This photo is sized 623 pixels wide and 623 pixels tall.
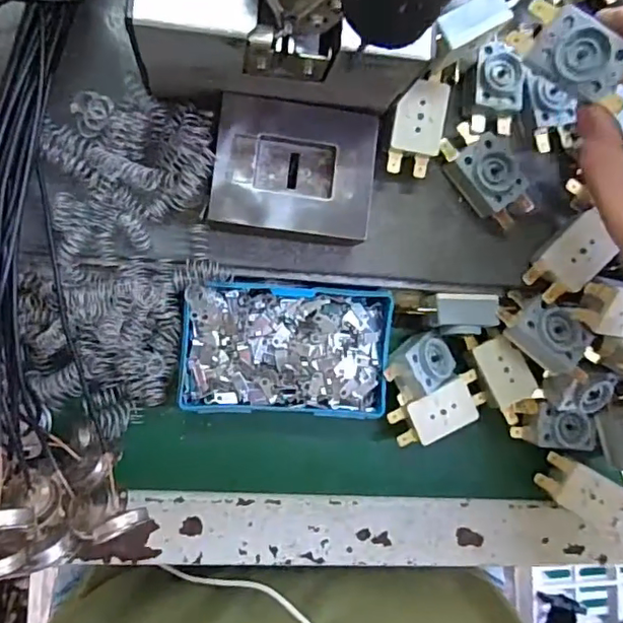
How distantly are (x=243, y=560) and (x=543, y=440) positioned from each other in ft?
0.620

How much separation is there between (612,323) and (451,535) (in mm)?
155

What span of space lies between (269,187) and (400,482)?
0.188m

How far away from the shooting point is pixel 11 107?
0.248m

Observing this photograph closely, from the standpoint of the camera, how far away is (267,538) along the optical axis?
0.332 meters

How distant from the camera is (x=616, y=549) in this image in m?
0.370

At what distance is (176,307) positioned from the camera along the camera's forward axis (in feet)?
0.965

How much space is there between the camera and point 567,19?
239 mm

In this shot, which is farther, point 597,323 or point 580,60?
point 597,323

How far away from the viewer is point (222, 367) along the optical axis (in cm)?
30.9

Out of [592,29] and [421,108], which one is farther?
[421,108]

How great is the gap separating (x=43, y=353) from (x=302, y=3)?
21.8cm

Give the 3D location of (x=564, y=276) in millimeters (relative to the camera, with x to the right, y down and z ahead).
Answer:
(136, -19, 310)

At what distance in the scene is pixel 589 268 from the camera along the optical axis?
0.305 meters

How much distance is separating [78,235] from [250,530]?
0.624 feet

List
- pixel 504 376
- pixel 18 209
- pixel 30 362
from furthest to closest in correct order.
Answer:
pixel 504 376 > pixel 30 362 > pixel 18 209

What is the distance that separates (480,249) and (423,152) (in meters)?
0.068

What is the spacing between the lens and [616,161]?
0.794ft

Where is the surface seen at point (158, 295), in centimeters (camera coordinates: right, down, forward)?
(-8.0, -0.8, 29.0)

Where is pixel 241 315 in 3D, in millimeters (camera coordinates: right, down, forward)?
(-39, 2, 311)

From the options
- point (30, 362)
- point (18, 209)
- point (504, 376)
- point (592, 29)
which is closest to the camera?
point (592, 29)

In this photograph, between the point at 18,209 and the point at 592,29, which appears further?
the point at 18,209

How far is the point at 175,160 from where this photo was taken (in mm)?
274
